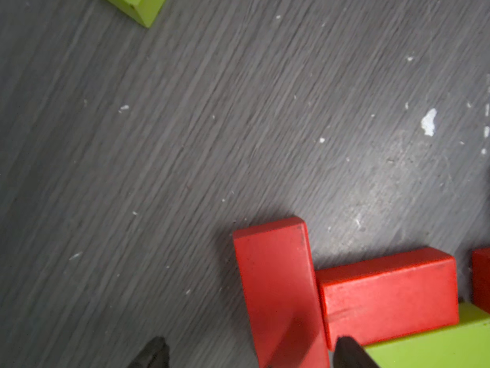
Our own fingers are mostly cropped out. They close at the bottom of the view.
Query: Forward distance along the tool axis, fingertips to the red block at column 280, row 296? Tell me briefly.
Result: Estimated 0.6 inches.
Query: Tell me if the red block at column 280, row 296 is further right than the fingers.
Result: yep
